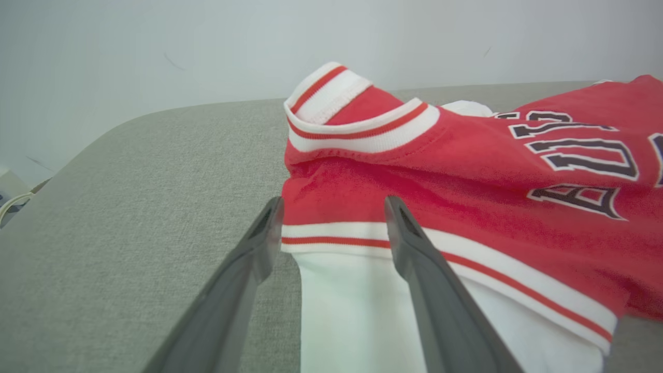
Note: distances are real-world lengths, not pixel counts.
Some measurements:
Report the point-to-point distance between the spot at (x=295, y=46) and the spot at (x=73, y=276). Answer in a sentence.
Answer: The distance of the spot at (x=295, y=46) from the spot at (x=73, y=276) is about 40.6 centimeters.
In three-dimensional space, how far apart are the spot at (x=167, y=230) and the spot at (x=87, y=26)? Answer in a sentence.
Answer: The distance of the spot at (x=167, y=230) from the spot at (x=87, y=26) is about 44.6 centimeters.
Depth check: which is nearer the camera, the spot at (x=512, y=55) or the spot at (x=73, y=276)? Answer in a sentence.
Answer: Looking at the spot at (x=512, y=55) and the spot at (x=73, y=276), what sits nearer the lens is the spot at (x=73, y=276).
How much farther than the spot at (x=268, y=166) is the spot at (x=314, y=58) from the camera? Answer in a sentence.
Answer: The range offset of the spot at (x=314, y=58) beyond the spot at (x=268, y=166) is 21.8 centimeters.
